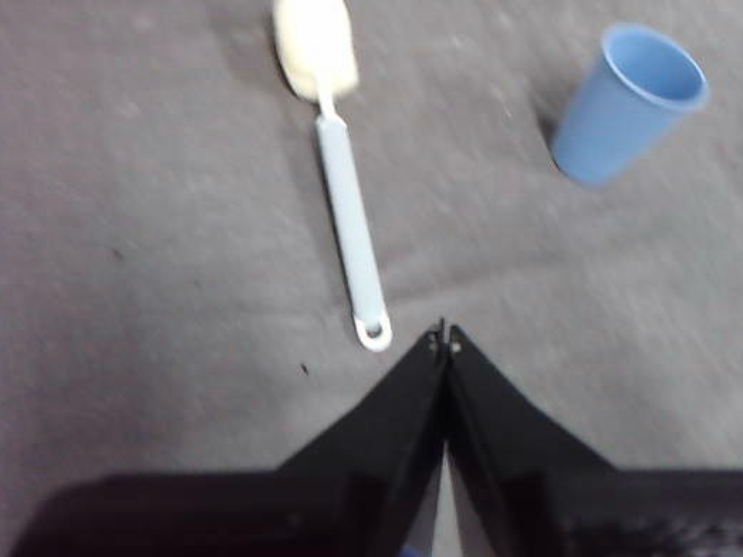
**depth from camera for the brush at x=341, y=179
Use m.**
0.415m

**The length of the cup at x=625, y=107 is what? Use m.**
0.124m

